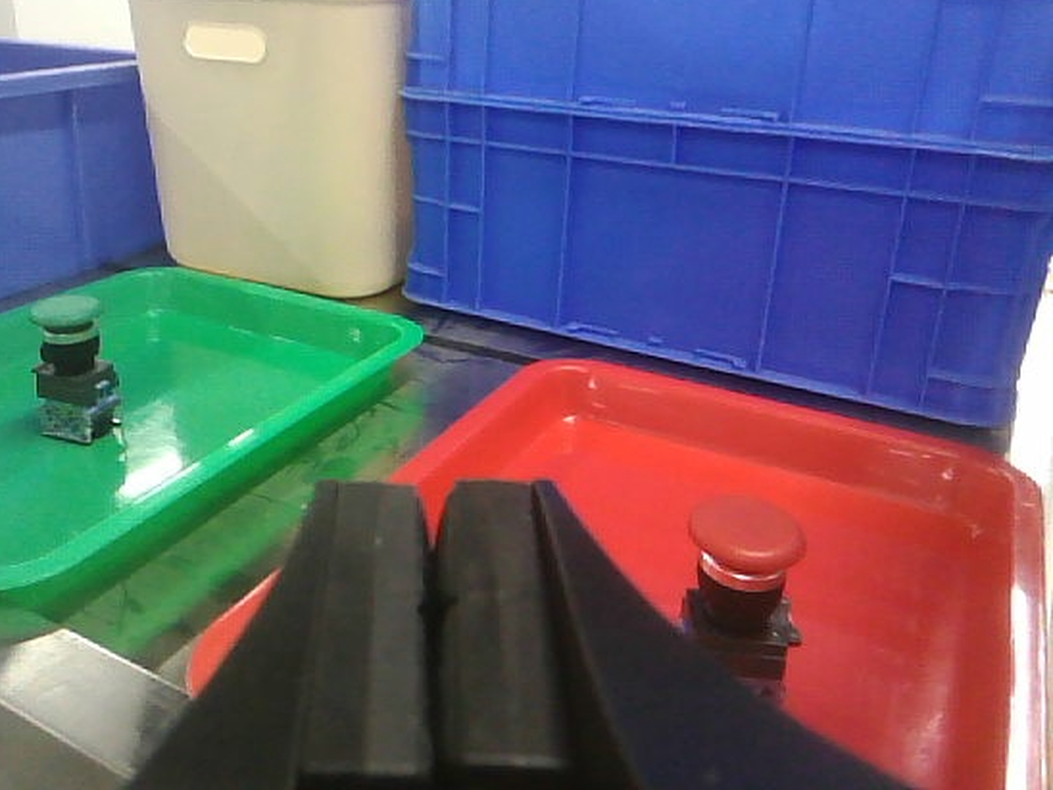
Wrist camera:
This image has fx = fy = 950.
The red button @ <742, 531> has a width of 0.036 m.
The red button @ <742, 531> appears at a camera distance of 0.320 m.
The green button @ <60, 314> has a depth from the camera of 0.505 m.
